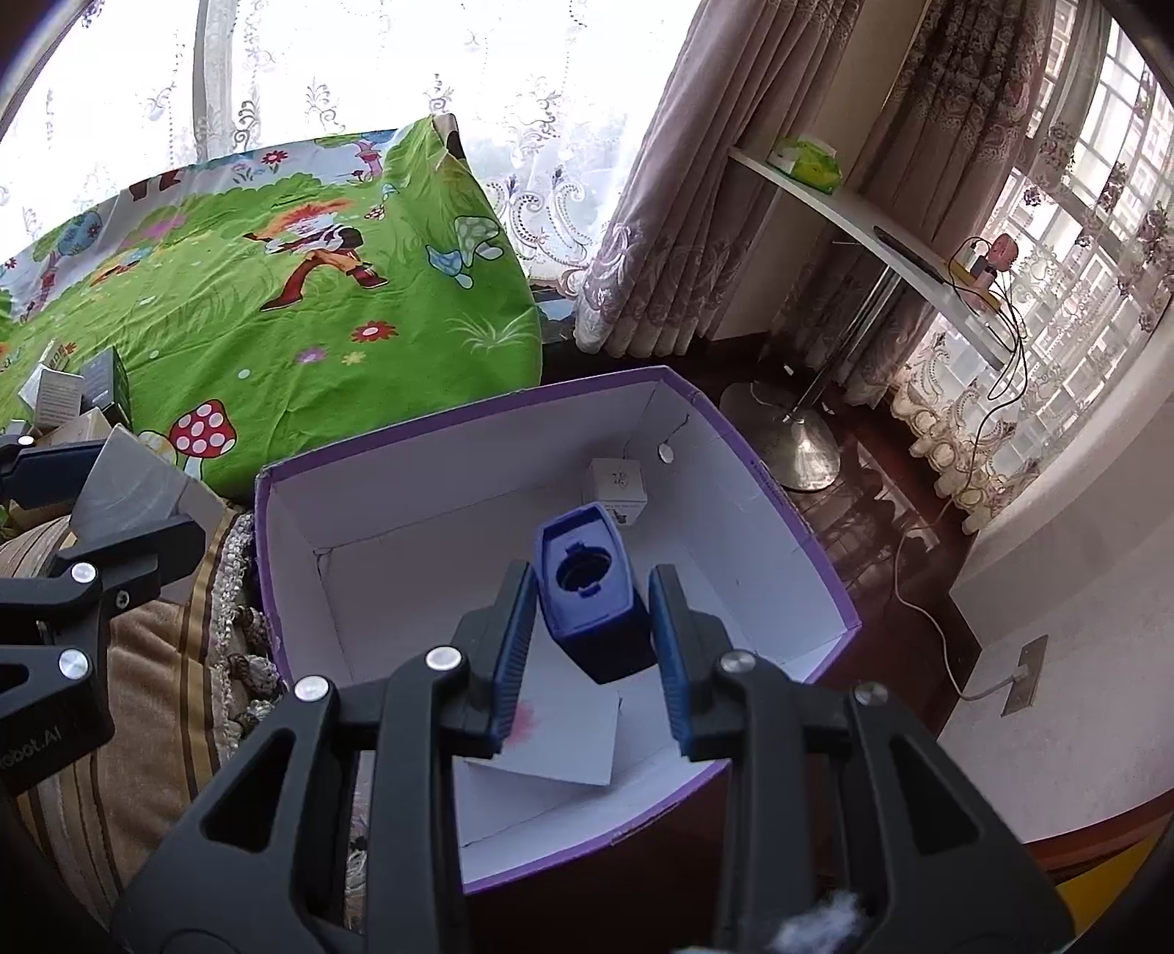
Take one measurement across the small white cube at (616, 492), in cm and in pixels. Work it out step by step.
True size ≈ 5.0 cm
Edges: (583, 491), (645, 493)
Size in the image = √((645 - 583)² + (493 - 491)²) = 62 px
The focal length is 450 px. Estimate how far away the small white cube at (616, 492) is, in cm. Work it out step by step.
Depth = focal length × true size / size in the image = 450 × 5.0 / 62 = 36.3 cm
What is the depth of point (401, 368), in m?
0.289
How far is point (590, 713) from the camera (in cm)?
24.9
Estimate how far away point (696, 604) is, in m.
0.351
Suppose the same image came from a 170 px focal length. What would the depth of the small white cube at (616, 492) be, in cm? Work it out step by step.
Depth = focal length × true size / size in the image = 170 × 5.0 / 62 = 13.7 cm
